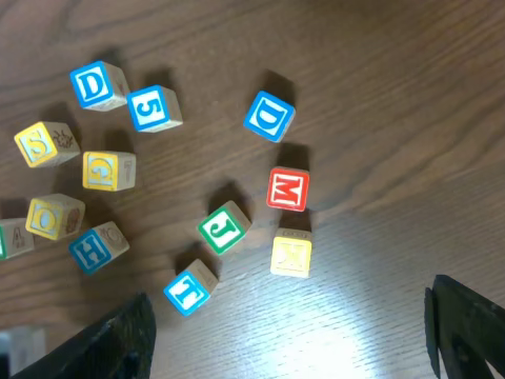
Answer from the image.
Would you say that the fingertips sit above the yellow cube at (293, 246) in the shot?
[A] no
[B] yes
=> A
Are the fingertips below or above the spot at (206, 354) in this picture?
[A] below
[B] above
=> B
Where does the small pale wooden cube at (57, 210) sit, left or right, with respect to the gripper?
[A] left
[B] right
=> A
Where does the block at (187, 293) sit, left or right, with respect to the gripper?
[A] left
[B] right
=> A
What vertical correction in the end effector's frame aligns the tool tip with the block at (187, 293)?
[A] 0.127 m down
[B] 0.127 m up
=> A
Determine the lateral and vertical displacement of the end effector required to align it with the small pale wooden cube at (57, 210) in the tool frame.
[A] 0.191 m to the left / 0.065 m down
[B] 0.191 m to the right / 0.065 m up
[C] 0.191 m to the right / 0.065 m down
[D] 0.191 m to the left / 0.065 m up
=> A
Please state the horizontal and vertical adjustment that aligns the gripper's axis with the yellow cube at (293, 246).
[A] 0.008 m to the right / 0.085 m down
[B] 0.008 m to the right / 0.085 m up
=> A
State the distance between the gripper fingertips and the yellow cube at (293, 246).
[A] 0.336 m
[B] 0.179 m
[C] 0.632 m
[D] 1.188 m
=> B
